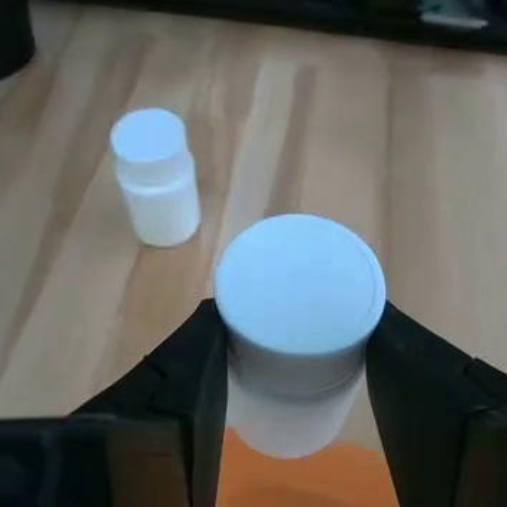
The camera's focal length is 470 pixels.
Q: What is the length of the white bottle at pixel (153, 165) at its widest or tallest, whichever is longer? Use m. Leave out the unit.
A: 0.075
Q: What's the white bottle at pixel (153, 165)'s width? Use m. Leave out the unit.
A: 0.037
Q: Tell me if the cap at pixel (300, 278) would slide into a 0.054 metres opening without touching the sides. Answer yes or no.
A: yes
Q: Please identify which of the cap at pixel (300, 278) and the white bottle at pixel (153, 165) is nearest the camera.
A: cap
